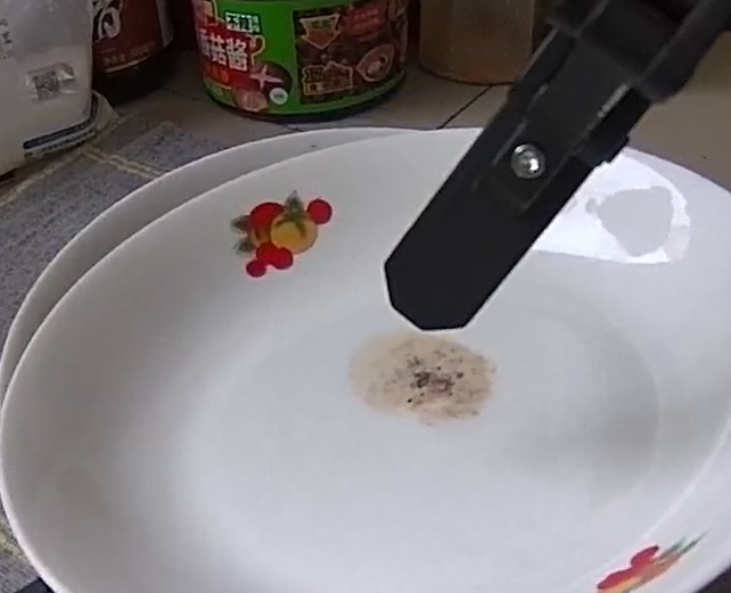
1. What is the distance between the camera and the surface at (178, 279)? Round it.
Somewhere near 0.20 meters.
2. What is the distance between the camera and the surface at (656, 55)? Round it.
Somewhere near 0.10 meters.
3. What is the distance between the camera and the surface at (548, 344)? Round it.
Somewhere near 0.19 meters.
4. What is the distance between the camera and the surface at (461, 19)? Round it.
Somewhere near 0.37 meters.
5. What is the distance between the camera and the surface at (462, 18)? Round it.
Somewhere near 0.37 meters.
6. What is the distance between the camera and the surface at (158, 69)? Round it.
Somewhere near 0.39 meters.
